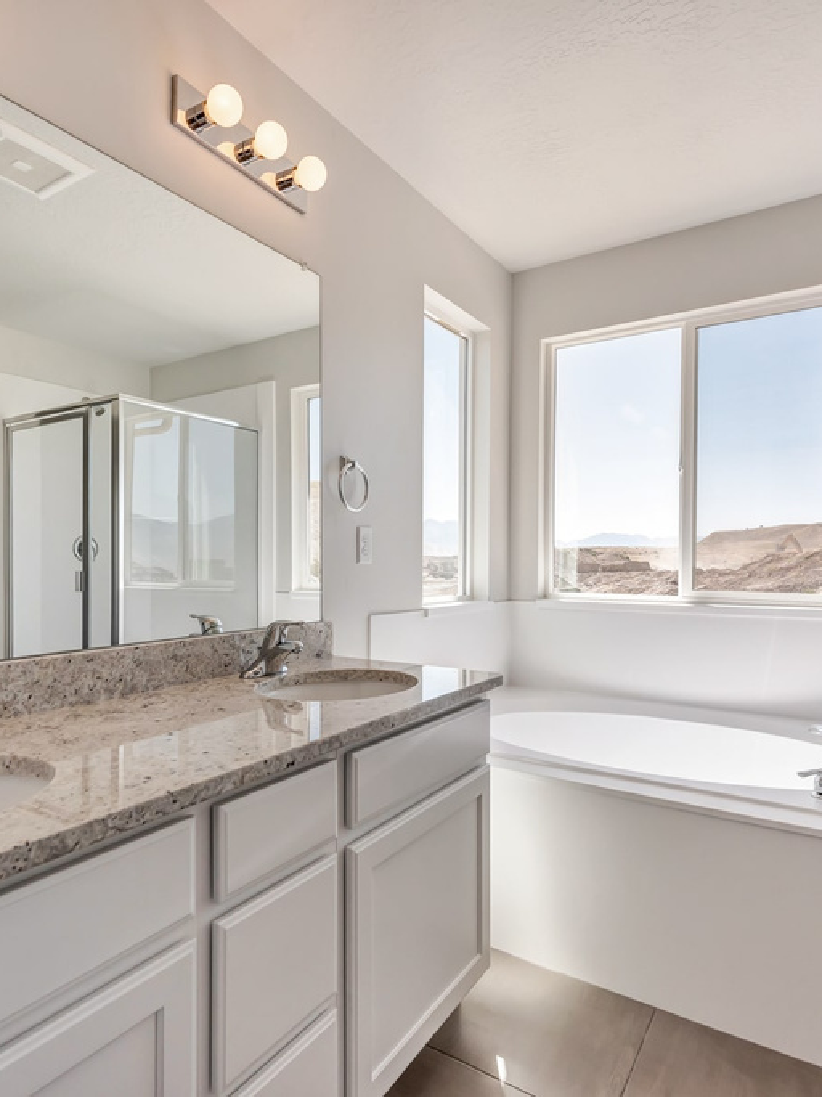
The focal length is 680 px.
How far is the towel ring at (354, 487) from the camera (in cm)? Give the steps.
Opposite edges: (354, 459), (351, 512)
Physical span ≈ 16.3 cm
Span in the image = √((354 − 351)² + (512 − 459)²) = 53 px
Distance from the camera = focal length × physical span ÷ span in the image = 680 × 16.3 ÷ 53 = 209.1 cm
